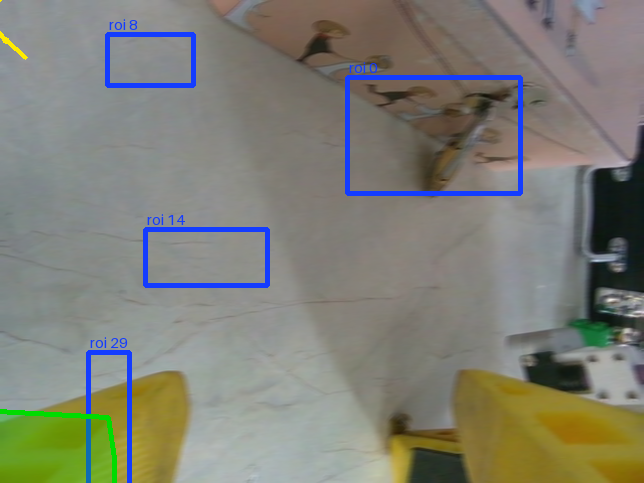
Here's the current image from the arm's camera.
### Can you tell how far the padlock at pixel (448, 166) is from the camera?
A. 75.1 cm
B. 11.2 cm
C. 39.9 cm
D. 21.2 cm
D

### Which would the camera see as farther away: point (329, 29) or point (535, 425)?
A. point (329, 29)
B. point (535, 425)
A

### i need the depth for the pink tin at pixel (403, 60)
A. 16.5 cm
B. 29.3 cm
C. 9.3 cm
A

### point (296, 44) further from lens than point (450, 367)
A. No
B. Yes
A

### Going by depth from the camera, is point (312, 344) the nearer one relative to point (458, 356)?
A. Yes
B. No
A

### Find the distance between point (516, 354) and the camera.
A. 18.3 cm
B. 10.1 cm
A

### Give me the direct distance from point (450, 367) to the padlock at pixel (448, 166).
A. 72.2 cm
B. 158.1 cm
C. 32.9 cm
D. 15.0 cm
D

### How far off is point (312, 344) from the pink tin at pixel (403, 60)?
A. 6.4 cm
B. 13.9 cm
B

